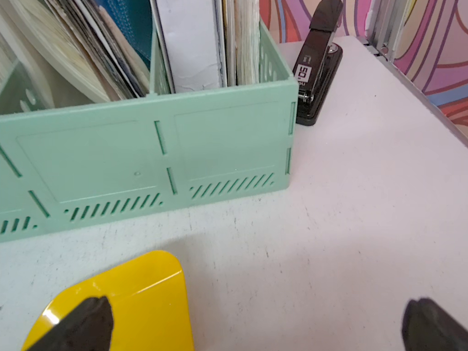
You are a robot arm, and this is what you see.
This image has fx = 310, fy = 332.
In standard image coordinates, is the x value of the mint file organizer at [24, 171] less than half the image width?
Yes
Scanning the camera image from right to left, does the yellow shovel at [143, 287] show up later than the gripper?
Yes
